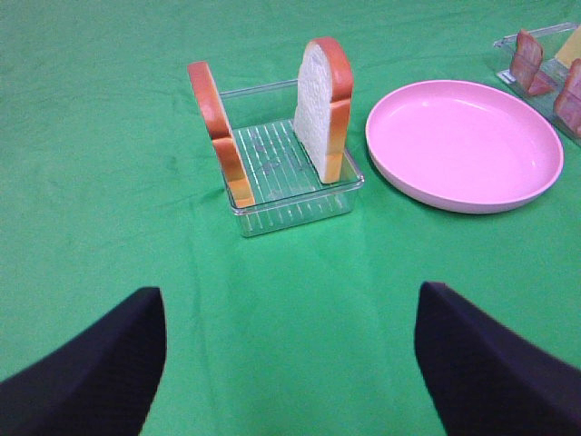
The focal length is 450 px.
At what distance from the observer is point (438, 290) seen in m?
0.111

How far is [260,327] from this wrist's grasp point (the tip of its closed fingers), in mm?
275

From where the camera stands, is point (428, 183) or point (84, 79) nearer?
point (428, 183)

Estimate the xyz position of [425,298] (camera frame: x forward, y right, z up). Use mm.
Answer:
(114, 35, -25)

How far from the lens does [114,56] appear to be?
687 mm

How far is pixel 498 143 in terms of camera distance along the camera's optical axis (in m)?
0.529

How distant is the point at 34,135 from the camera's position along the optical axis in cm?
56.2

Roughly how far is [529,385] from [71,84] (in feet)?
2.260

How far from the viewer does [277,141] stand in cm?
54.9

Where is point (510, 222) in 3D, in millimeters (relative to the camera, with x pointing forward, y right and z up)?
(457, 224, -24)

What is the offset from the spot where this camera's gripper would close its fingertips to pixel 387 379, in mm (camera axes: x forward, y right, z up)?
(233, 77, -110)

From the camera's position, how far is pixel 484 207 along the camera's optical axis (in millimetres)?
445

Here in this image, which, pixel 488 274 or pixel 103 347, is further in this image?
pixel 488 274

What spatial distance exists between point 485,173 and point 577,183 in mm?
98

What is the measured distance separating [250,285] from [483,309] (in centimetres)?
20.6

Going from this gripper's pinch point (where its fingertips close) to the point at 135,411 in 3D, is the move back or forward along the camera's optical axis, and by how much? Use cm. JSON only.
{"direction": "back", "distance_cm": 2.1}

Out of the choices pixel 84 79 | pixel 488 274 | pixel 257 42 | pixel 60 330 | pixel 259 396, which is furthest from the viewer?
pixel 257 42

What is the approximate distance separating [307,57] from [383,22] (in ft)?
1.113

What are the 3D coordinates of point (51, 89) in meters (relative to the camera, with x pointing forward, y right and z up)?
(0.631, -0.331, 0.152)

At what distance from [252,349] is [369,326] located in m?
0.100

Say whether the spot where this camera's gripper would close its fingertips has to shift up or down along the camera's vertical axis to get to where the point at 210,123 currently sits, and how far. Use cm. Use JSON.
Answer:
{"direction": "up", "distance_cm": 9.7}

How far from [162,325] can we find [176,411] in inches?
10.31

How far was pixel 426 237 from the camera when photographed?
445 mm

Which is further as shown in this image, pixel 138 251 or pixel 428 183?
pixel 428 183

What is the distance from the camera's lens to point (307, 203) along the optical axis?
1.432 feet

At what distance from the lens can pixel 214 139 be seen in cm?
39.9

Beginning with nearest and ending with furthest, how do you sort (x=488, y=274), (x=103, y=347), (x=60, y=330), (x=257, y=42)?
(x=103, y=347) → (x=60, y=330) → (x=488, y=274) → (x=257, y=42)
